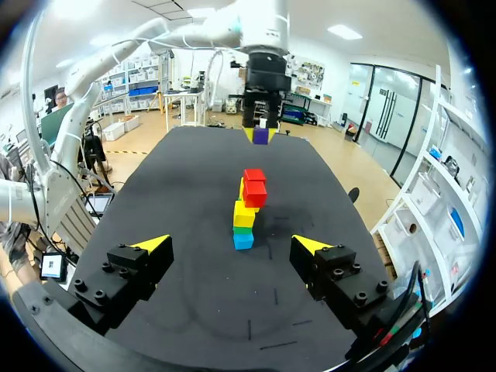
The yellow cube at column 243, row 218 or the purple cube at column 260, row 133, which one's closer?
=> yellow cube
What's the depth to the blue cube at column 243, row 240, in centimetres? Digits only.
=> 27.0
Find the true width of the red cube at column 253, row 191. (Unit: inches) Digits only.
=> 1.3
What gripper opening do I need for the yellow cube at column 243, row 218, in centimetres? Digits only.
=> 3.1
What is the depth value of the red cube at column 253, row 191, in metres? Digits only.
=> 0.239
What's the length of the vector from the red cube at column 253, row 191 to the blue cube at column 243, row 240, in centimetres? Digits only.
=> 9.4
